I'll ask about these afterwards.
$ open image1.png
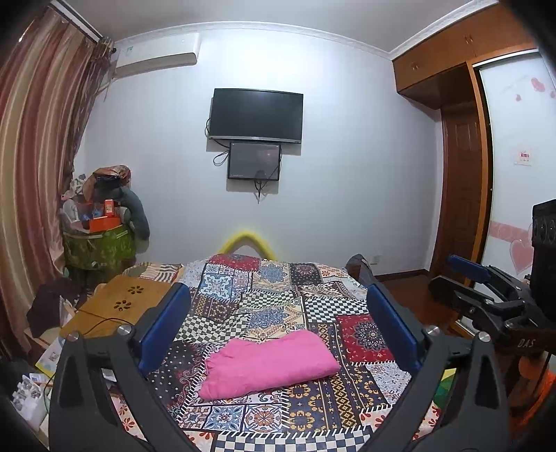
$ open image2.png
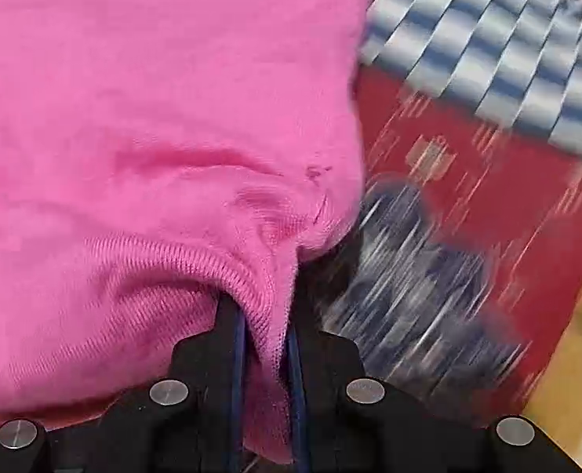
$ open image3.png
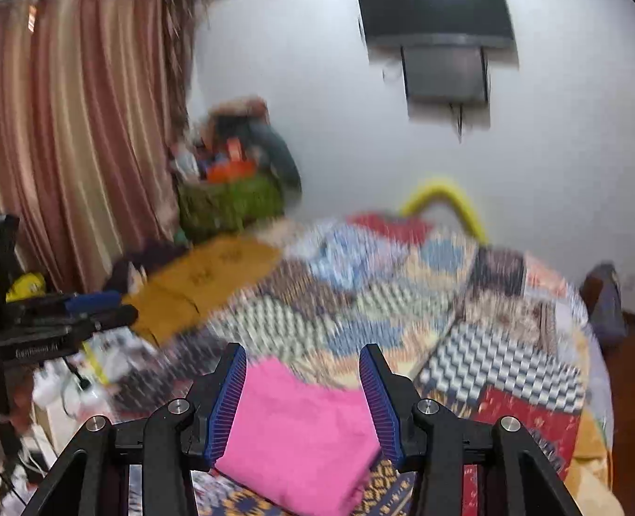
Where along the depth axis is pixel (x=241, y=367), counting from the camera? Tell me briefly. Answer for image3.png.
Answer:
Estimated at 10.4 cm.
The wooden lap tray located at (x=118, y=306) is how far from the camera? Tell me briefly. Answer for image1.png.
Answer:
59.1 cm.
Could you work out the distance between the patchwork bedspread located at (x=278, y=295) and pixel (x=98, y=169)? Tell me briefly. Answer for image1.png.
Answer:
Just about 164.2 cm.
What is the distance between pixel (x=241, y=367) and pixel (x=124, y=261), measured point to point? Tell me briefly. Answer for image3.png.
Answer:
Best guess: 109.7 cm.
